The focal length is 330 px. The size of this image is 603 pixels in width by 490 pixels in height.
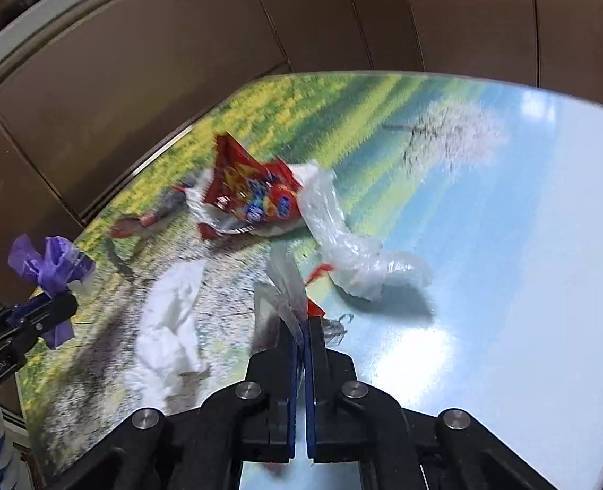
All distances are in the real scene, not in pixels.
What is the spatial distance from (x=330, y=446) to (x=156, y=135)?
0.622m

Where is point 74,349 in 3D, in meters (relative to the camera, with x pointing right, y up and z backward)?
(-0.220, -0.102, -0.251)

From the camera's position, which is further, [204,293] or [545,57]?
[545,57]

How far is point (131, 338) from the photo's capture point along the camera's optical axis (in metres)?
0.235

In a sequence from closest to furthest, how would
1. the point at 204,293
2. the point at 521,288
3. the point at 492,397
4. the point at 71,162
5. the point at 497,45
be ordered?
1. the point at 492,397
2. the point at 521,288
3. the point at 204,293
4. the point at 71,162
5. the point at 497,45

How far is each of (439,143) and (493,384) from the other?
0.204 m

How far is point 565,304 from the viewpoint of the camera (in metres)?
0.139

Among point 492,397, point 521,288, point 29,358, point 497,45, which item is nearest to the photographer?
point 492,397

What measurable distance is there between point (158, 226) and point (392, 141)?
9.77 inches

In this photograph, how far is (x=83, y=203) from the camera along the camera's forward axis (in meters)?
0.506

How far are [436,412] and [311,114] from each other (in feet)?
1.104

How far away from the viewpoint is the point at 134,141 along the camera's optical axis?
1.742 feet

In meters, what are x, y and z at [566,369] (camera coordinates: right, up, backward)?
(0.137, -0.065, -0.118)

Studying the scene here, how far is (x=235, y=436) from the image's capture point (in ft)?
0.208

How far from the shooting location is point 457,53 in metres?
0.884

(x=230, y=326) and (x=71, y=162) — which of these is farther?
(x=71, y=162)

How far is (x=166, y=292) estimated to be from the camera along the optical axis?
0.232m

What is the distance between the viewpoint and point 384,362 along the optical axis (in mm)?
163

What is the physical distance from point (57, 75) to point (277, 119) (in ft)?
1.300

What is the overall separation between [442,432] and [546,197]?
204mm

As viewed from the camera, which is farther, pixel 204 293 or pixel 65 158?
pixel 65 158

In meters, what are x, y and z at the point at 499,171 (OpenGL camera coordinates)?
(0.154, 0.056, -0.216)

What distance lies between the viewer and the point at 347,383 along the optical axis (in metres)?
0.082
